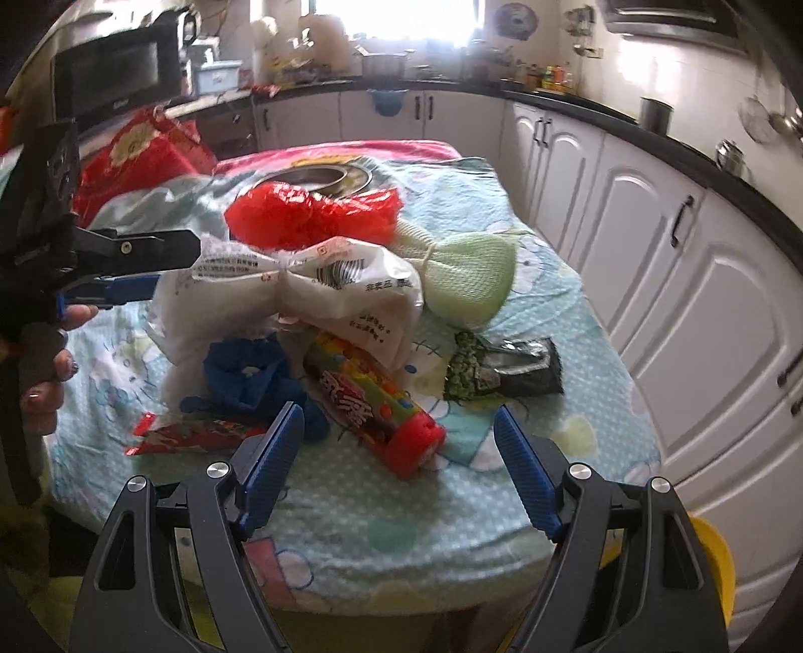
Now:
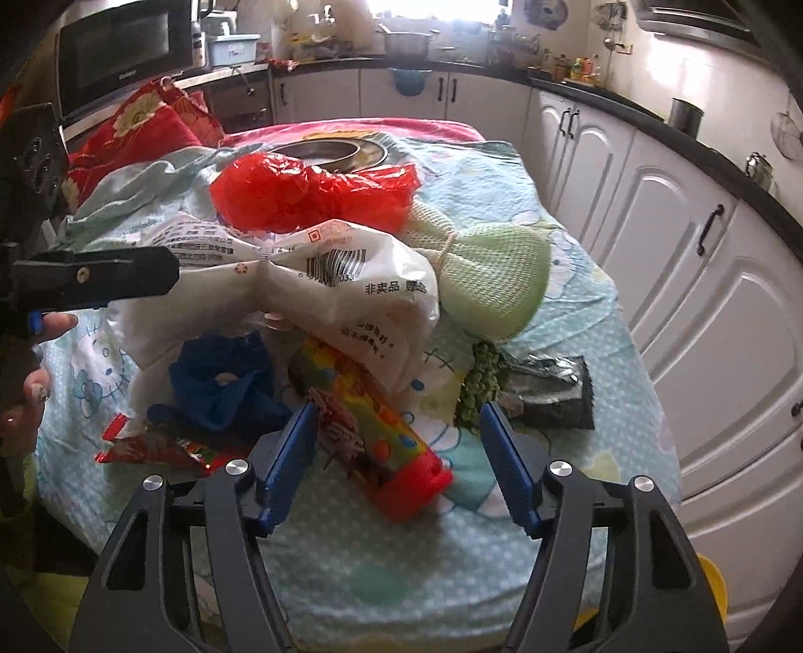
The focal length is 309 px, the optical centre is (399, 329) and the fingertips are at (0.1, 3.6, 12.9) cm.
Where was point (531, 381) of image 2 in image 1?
[504, 357]
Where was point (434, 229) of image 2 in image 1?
[416, 242]
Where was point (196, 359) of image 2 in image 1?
[223, 357]
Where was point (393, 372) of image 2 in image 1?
[390, 352]
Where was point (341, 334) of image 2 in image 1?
[348, 326]
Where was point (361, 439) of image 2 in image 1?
[369, 406]
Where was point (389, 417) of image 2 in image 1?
[390, 389]
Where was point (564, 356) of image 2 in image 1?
[534, 339]
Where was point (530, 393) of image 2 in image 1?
[504, 366]
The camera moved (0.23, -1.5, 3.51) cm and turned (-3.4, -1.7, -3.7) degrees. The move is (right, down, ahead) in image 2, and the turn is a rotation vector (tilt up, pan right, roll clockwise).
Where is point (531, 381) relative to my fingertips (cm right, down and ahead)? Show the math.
Same point in image 1: (504, 357)
Lens distortion: small
Without the rotation = (504, 357) rotated by (3.4, 1.7, 3.7) degrees = (512, 346)
Disparity in y = 346 - 381 = -35 px
Pixels from centre = 346 - 329 = 17 px
Depth = (focal length × move down - pixels from centre × move ahead) / disparity = (309 × (-1.5) - 17 × 3.51) / (-35) = (-463.5 - 59.67) / (-35) = -523.17 / (-35) = 14.9 cm
Right of the camera ≈ 6.9 cm
Down from the camera ≈ 2.7 cm
From the fingertips = (right, down, depth) - fingertips = (6.9, 2.7, 14.9) - (0.1, 3.6, 12.9) = (6.8, -0.9, 2.0) cm
Is that point where the fingertips would close? no
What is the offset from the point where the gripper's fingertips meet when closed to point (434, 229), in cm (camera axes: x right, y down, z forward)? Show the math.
Same point in image 1: (416, 242)
Lens distortion: small
Without the rotation = (416, 242) rotated by (3.4, 1.7, 3.7) degrees = (432, 223)
Disparity in y = 223 - 229 = -6 px, too small to triangulate
Estimated depth ≈ 18.7 cm
Right of the camera ≈ 2.2 cm
Down from the camera ≈ -6.3 cm
From the fingertips = (right, down, depth) - fingertips = (2.2, -6.3, 18.7) - (0.1, 3.6, 12.9) = (2.1, -9.9, 5.8) cm
Is that point where the fingertips would close? no
